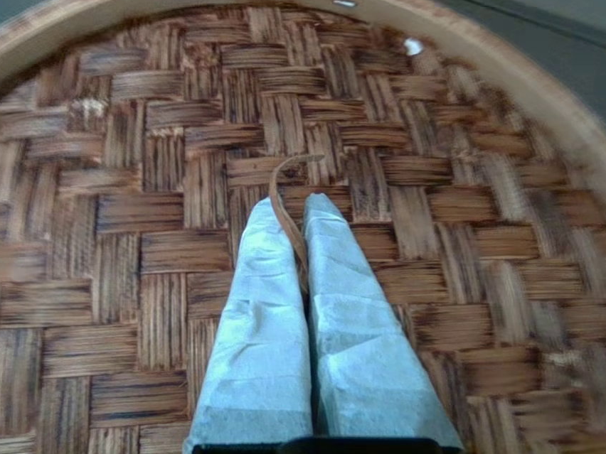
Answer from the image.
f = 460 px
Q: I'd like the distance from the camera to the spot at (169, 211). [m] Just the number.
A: 0.162
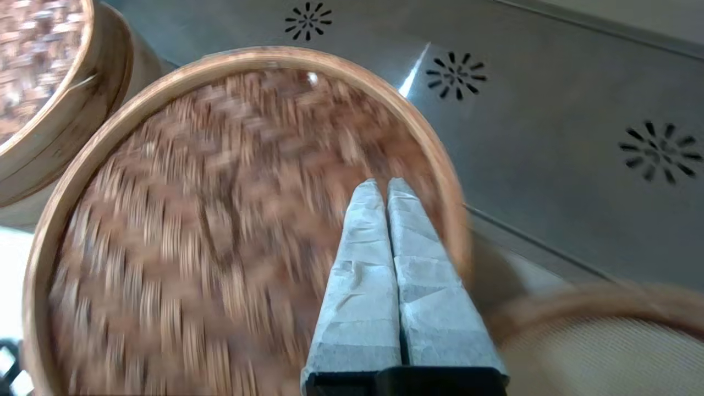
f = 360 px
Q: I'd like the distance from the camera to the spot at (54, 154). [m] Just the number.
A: 0.304
